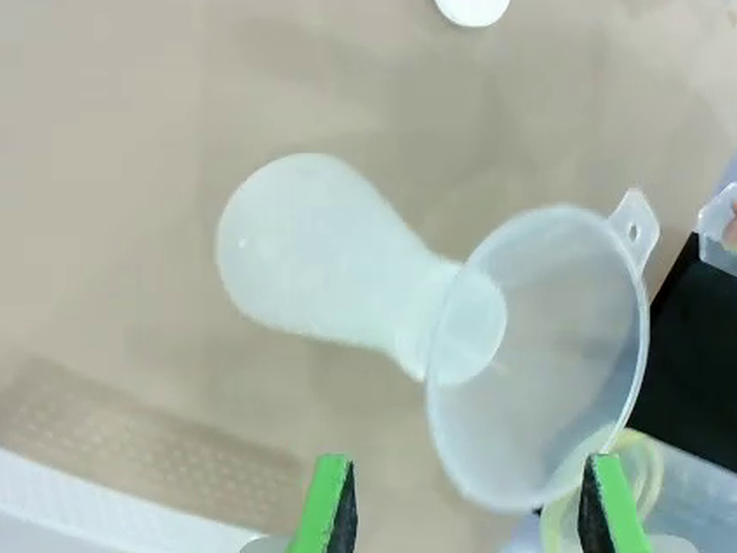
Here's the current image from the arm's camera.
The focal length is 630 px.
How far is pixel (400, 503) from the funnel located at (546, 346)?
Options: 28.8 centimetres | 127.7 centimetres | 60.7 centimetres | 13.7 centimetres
28.8 centimetres
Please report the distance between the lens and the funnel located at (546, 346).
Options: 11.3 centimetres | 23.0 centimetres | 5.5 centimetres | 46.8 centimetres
23.0 centimetres
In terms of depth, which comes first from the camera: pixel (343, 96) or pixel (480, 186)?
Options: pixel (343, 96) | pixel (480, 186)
pixel (343, 96)
